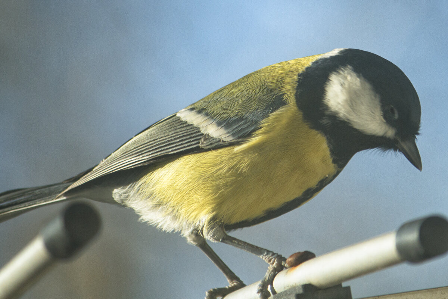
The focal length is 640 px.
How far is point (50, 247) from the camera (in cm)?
18.7
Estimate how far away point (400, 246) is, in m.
0.205
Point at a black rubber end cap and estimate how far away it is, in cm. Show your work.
Pixel: (71, 230)
Endpoints: (48, 251), (94, 209)
Size in the image = √((94 - 48)² + (251 - 209)²) = 62 px
Physical size ≈ 1.8 cm
Distance from the camera = focal length · physical size / size in the image = 640 · 1.8 / 62 = 18.6 cm
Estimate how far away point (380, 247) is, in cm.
21.1
